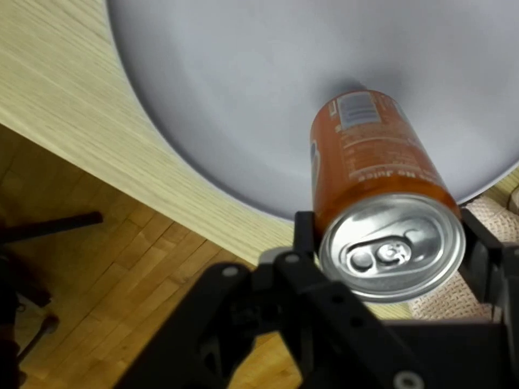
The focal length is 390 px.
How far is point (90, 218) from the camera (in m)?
1.22
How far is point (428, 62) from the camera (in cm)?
22.9
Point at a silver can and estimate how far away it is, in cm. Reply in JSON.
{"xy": [391, 250], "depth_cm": 14.7}
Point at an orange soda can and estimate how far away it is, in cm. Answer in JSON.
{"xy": [389, 227], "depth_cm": 14.4}
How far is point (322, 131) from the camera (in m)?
0.20
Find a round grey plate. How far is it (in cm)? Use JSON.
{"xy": [238, 64], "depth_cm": 23.4}
